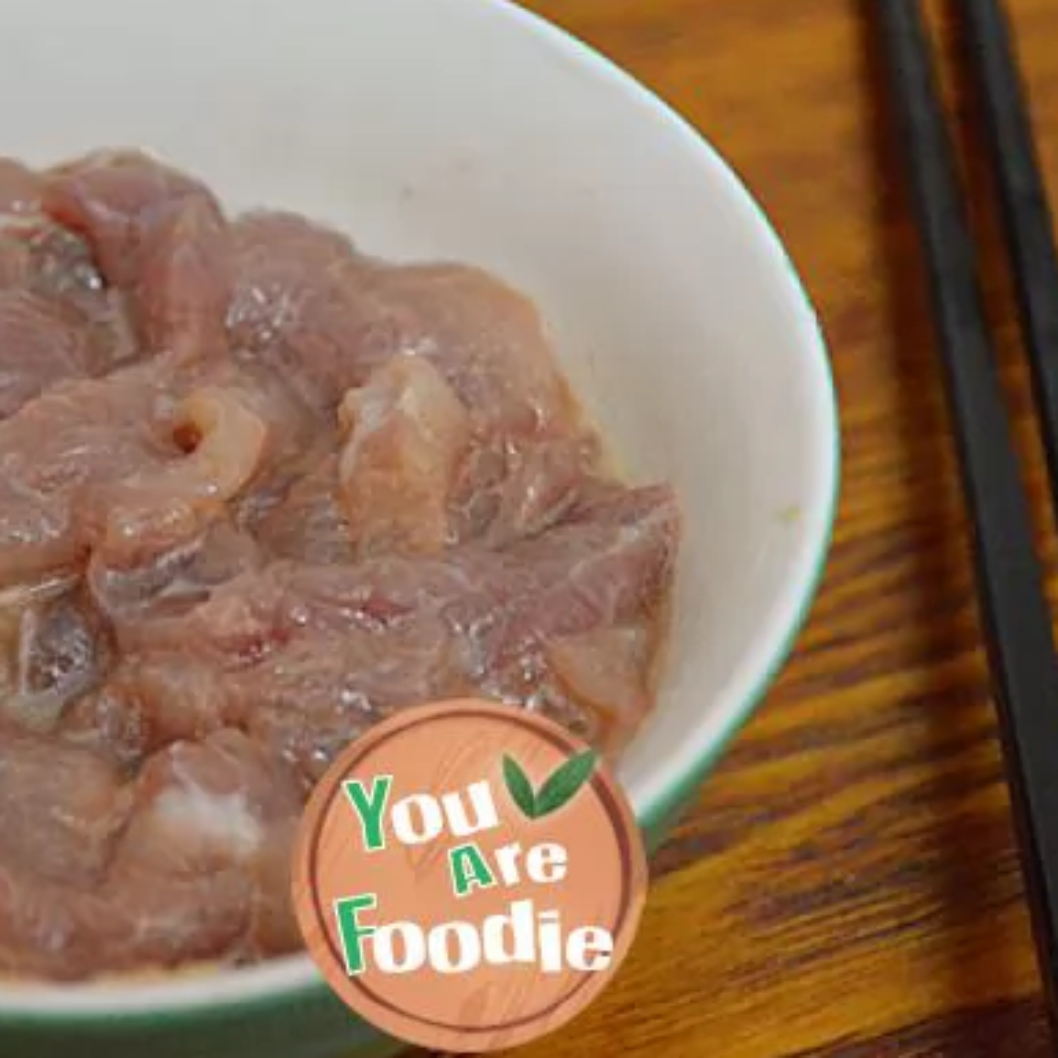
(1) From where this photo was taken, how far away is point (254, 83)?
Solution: ~30.8cm
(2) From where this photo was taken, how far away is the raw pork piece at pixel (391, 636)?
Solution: ~24.6cm
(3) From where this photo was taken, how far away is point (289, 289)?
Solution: ~28.2cm
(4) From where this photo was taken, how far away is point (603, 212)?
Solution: ~29.0cm
